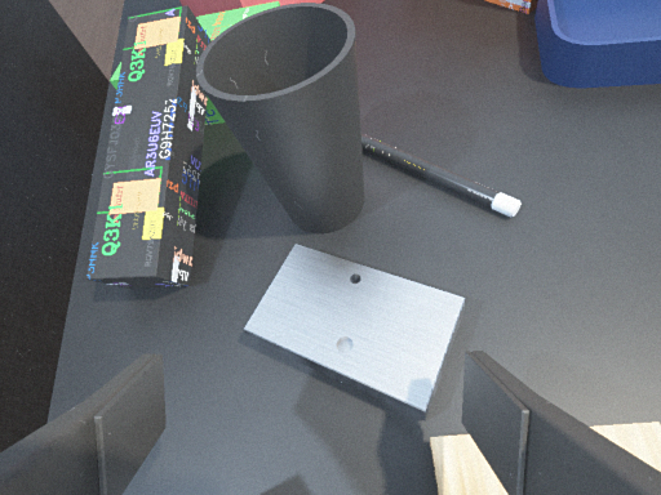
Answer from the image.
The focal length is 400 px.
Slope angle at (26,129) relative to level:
90°
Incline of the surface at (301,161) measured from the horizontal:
84°
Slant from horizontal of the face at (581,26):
0°
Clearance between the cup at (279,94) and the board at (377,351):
0.7 in
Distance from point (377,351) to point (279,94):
4.2 in
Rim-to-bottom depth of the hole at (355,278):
0.3 in
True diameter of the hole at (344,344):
0.3 in
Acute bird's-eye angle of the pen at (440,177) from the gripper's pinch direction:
43°
